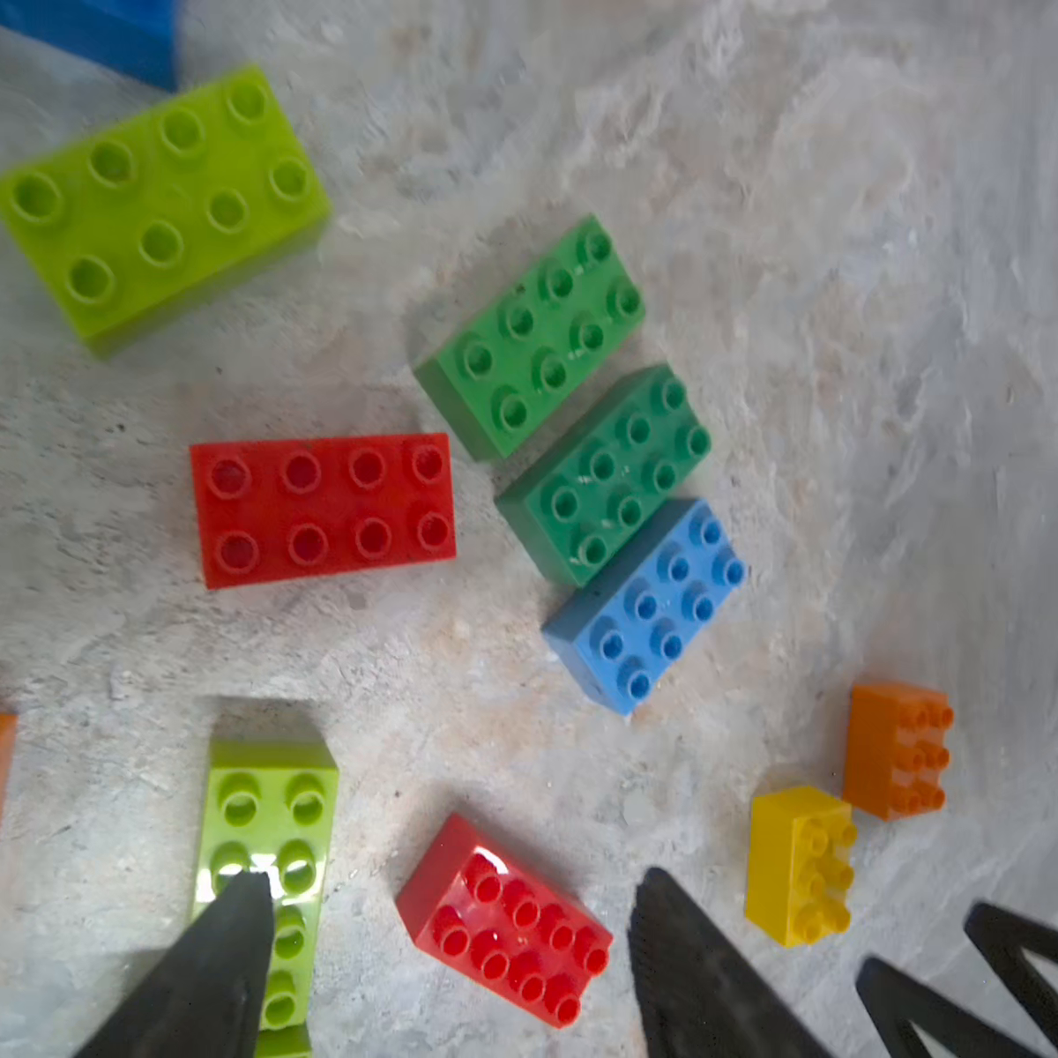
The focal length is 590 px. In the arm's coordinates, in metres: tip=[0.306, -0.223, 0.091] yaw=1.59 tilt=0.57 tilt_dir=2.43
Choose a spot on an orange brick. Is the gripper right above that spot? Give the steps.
Orange brick: pixel (902, 718)
Going straight down, the gripper lands at: (343, 730)
Error right in the image ~ 0.214 m
Error up in the image ~ -0.017 m, after correcting for the viewing angle (in raw pixels, the point is above the landing spot)
Image right, in the arm's axes = (cos(yaw), sin(yaw)) = (cos(1.59), sin(1.59)) = (-0.019, 1.000)
Image up, in the arm's axes = (-sin(yaw), cos(yaw)) = (-1.000, -0.019)
Move = error right * image right + error up * image up = 0.214 * (-0.019, 1.000) + (-0.017) * (-1.000, -0.019) = (0.013, 0.214) m
New position = tip + move = (0.306, -0.223) + (0.013, 0.214) = (0.319, -0.009) m
Length of the move = sqrt(0.013**2 + 0.214**2) = 0.214 m
Lined up (within 0.02 m)? 0.214 >= 0.02, so no
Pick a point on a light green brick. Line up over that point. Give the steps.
Light green brick: pixel (150, 214)
Going straight down, the gripper lands at: (343, 730)
Error right in the image ~ -0.044 m
Error up in the image ~ 0.116 m
Image right, in the arm's axes = (cos(yaw), sin(yaw)) = (cos(1.59), sin(1.59)) = (-0.019, 1.000)
Image up, in the arm's axes = (-sin(yaw), cos(yaw)) = (-1.000, -0.019)
Move = error right * image right + error up * image up = -0.044 * (-0.019, 1.000) + 0.116 * (-1.000, -0.019) = (-0.115, -0.046) m
New position = tip + move = (0.306, -0.223) + (-0.115, -0.046) = (0.191, -0.269) m
Length of the move = sqrt((-0.115)**2 + (-0.046)**2) = 0.124 m
Already lined up (within 0.02 m)? 0.124 >= 0.02, so no
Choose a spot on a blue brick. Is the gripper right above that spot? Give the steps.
Blue brick: pixel (626, 626)
Going straight down, the gripper lands at: (343, 730)
Error right in the image ~ 0.081 m
Error up in the image ~ 0.025 m
Image right, in the arm's axes = (cos(yaw), sin(yaw)) = (cos(1.59), sin(1.59)) = (-0.019, 1.000)
Image up, in the arm's axes = (-sin(yaw), cos(yaw)) = (-1.000, -0.019)
Move = error right * image right + error up * image up = 0.081 * (-0.019, 1.000) + 0.025 * (-1.000, -0.019) = (-0.027, 0.081) m
New position = tip + move = (0.306, -0.223) + (-0.027, 0.081) = (0.279, -0.142) m
Length of the move = sqrt((-0.027)**2 + 0.081**2) = 0.085 m
Lined up (within 0.02 m)? 0.085 >= 0.02, so no
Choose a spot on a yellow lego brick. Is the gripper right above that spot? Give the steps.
Yellow lego brick: pixel (802, 821)
Going straight down, the gripper lands at: (343, 730)
Error right in the image ~ 0.164 m
Error up in the image ~ -0.048 m
Image right, in the arm's axes = (cos(yaw), sin(yaw)) = (cos(1.59), sin(1.59)) = (-0.019, 1.000)
Image up, in the arm's axes = (-sin(yaw), cos(yaw)) = (-1.000, -0.019)
Move = error right * image right + error up * image up = 0.164 * (-0.019, 1.000) + (-0.048) * (-1.000, -0.019) = (0.045, 0.165) m
New position = tip + move = (0.306, -0.223) + (0.045, 0.165) = (0.351, -0.058) m
Length of the move = sqrt(0.045**2 + 0.165**2) = 0.171 m
Lined up (within 0.02 m)? 0.171 >= 0.02, so no
